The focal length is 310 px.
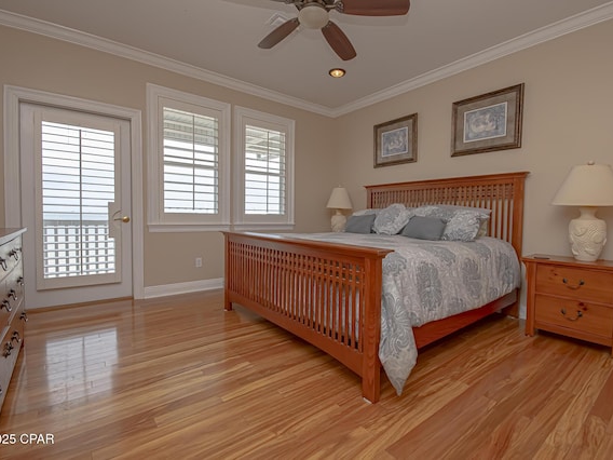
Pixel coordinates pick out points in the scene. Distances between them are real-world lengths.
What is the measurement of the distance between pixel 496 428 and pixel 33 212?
4005 millimetres

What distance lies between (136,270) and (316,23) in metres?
3.08

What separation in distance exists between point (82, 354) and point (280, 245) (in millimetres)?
1519

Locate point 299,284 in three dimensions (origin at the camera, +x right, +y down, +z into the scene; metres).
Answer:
(-0.04, 0.38, 2.15)

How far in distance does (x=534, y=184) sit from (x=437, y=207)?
2.94 ft

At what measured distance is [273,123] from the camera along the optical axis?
446cm

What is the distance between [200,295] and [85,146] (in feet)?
6.46

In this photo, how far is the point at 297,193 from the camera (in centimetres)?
481

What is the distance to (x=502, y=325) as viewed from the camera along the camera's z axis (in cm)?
271

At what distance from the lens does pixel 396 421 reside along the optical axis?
144 cm

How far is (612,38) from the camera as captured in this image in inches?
93.3

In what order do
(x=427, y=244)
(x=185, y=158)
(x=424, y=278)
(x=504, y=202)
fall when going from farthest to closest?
(x=185, y=158) > (x=504, y=202) > (x=427, y=244) > (x=424, y=278)

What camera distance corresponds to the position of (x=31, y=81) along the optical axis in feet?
9.76

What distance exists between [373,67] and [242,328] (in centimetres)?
315

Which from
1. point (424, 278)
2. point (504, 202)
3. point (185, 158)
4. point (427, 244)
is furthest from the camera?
point (185, 158)

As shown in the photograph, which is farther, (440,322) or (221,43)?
(221,43)

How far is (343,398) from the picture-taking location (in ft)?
5.33

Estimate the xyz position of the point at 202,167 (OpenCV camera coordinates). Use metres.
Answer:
(-1.29, -0.78, 3.92)

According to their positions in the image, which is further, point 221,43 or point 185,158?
point 185,158

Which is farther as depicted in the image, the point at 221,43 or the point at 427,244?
the point at 221,43

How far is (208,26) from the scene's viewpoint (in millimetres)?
2886

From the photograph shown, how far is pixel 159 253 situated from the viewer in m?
3.67

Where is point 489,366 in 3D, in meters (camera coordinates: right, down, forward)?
(1.20, 0.89, 1.95)
